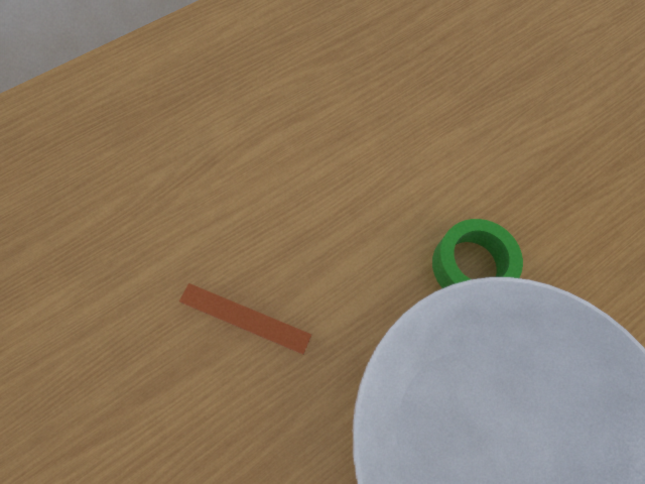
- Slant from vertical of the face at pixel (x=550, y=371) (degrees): 47 degrees
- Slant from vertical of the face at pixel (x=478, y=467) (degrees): 90 degrees
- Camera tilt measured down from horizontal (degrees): 69 degrees
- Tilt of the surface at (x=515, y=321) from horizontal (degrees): 58 degrees
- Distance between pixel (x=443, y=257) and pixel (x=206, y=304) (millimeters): 140 millimetres
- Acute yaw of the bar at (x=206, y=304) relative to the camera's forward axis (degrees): 70 degrees
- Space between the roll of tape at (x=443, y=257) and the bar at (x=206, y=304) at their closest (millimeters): 83 millimetres
